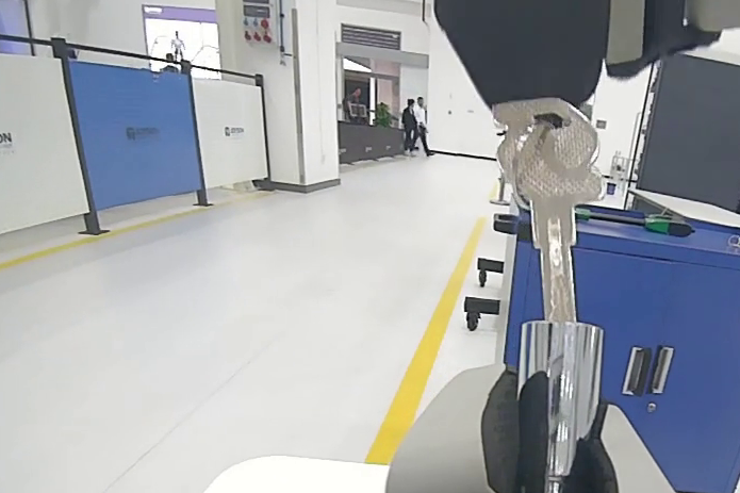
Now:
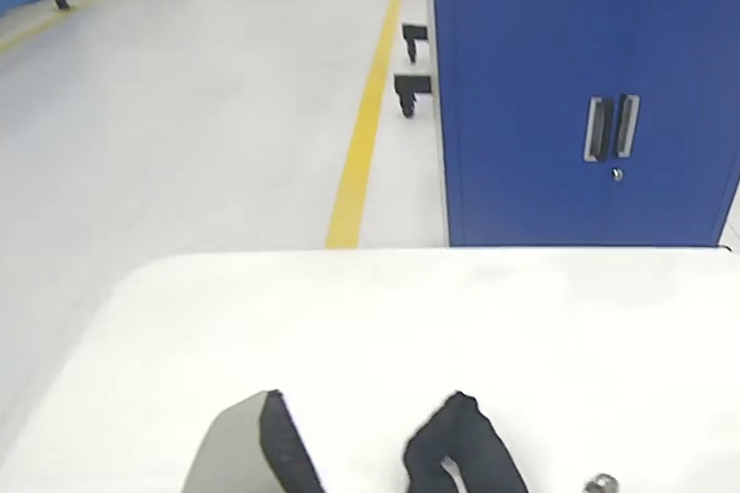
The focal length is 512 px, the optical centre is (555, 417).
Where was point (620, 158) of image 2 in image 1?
[654, 393]
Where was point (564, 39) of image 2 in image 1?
[614, 302]
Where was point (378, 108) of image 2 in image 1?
[447, 320]
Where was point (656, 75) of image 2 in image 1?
[688, 333]
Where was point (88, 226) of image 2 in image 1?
[176, 385]
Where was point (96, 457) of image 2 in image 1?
out of view
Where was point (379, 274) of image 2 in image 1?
out of view
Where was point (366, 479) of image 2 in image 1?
out of view
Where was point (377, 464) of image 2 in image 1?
out of view
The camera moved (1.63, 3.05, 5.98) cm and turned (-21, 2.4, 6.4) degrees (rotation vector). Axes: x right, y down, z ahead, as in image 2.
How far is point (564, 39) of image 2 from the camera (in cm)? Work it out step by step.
Match in image 1: (614, 302)
Lens distortion: too large to triangulate
Estimated depth ≈ 82.9 cm
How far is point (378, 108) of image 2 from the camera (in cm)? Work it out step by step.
Match in image 1: (447, 320)
Lens distortion: too large to triangulate
Estimated depth ≈ 229.8 cm
